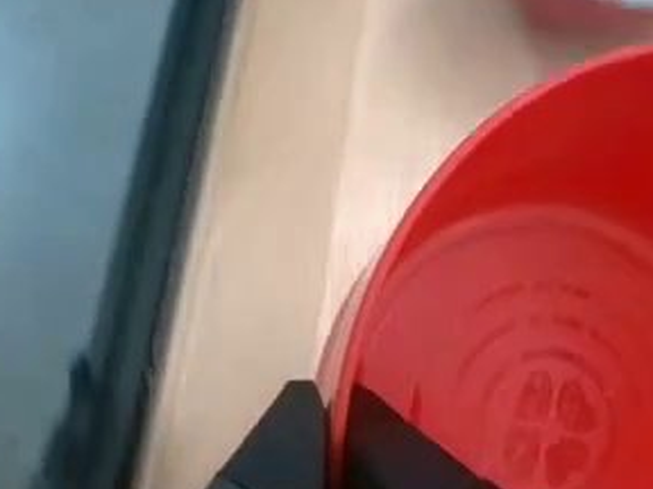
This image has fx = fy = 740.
i need the depth for pixel (x=622, y=299)
Measure in meters. -> approx. 0.151 meters
depth from camera for pixel (x=236, y=114)
Measure in meters. -> approx. 0.303 meters
Camera-to-pixel (x=343, y=39) range, in meters? -> approx. 0.320 meters
Measure how far pixel (x=243, y=487) and pixel (x=216, y=75) are from each other. Measure in meters. -> approx. 0.260 meters
As seen in the photo, which lies farther from the camera: pixel (x=216, y=75) or pixel (x=62, y=37)? -> pixel (x=62, y=37)
Work out how far pixel (x=225, y=168) is from the camera's viewpoint. Measure in meters. -> approx. 0.294 meters
